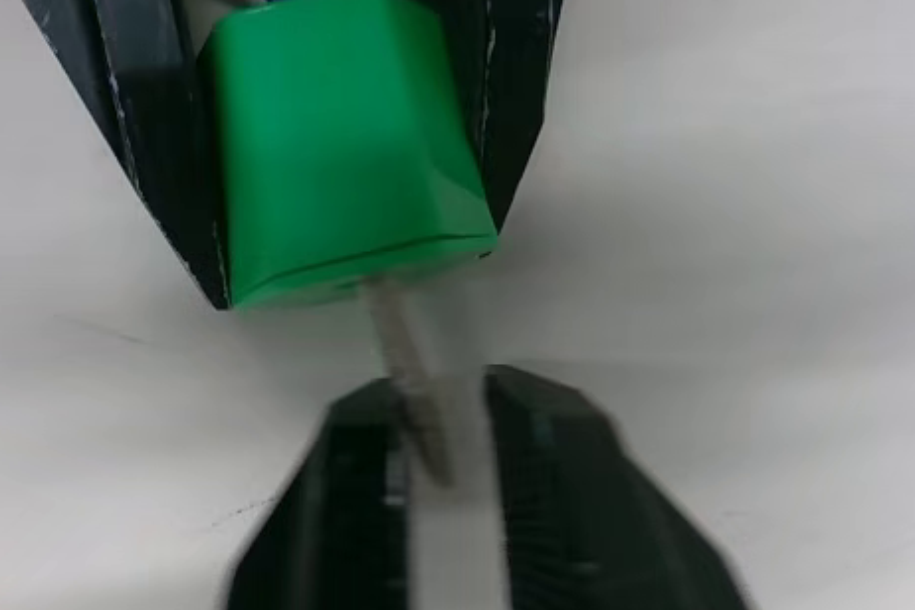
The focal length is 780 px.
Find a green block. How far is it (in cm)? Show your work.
Pixel: (345, 153)
Endpoints: (224, 169), (458, 109)
Size in pixels = √((458 - 224)² + (169 - 109)²) = 242 px
Physical size ≈ 2.7 cm
Depth = focal length · physical size / size in pixels = 780 · 2.7 / 242 = 8.7 cm
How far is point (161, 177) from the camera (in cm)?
8.6
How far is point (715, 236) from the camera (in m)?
0.104
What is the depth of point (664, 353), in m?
0.104
